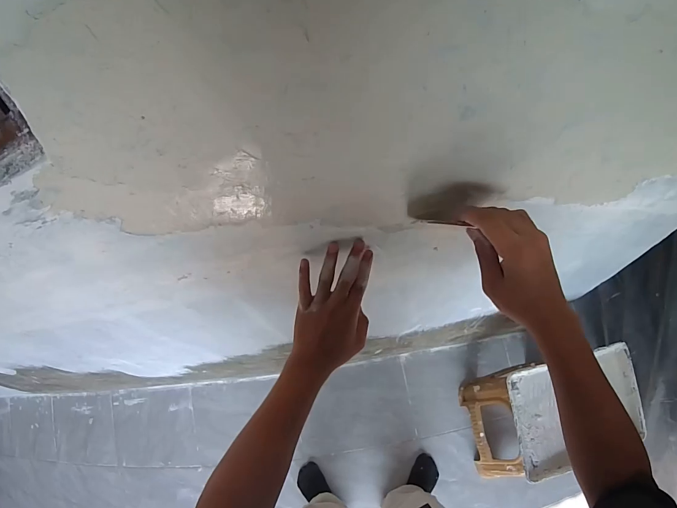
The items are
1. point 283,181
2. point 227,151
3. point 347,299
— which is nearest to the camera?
point 227,151

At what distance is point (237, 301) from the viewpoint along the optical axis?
56.2cm

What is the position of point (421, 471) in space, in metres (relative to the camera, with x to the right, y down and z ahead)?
(0.267, 0.741, 1.109)

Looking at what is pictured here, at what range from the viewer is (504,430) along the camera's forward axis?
3.482 feet

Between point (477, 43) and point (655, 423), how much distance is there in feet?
3.794

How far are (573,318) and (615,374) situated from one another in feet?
2.386

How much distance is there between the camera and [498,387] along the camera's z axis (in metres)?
0.976

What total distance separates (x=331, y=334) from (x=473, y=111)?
29.4cm

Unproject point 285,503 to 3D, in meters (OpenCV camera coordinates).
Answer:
(-0.213, 0.852, 1.093)

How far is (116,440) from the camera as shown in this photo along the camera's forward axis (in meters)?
1.227

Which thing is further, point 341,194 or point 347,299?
point 347,299

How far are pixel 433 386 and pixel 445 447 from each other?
0.749 feet

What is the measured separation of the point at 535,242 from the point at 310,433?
3.761 feet

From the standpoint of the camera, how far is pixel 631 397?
2.294 ft

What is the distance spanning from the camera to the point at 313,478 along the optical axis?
44.01 inches

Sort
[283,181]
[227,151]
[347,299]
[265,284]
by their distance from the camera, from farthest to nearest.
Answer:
[265,284] → [347,299] → [283,181] → [227,151]

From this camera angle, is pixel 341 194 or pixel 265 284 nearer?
pixel 341 194

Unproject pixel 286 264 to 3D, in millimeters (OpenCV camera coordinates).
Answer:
(-64, 12, 464)

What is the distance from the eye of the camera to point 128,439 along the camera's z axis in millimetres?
1216

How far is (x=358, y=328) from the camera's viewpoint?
47.6 centimetres

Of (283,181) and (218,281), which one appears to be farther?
(218,281)

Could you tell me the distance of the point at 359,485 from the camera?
107.6 cm

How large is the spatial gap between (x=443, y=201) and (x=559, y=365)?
202 millimetres
